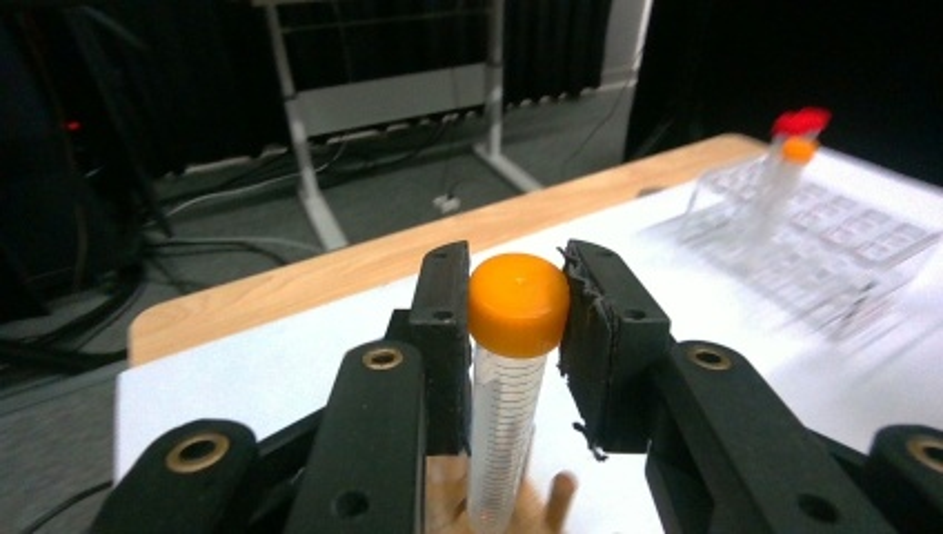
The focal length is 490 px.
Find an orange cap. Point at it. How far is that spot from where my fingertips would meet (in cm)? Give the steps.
Where the fingertips would meet: at (512, 299), depth ≈ 11.4 cm
Orange cap: at (519, 292), depth ≈ 9.0 cm
Forward = object depth - fingertip depth = 9.0 - 11.4 = -2.4 cm
Right of the fingertips ≈ -0.1 cm
Down from the fingertips ≈ -0.3 cm
Distance = √(forward² + right² + down²) = √((-2.4)² + (-0.1)² + (-0.3)²) = 2.4 cm
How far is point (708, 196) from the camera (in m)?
0.42
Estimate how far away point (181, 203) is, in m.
1.75
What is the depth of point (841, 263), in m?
0.34
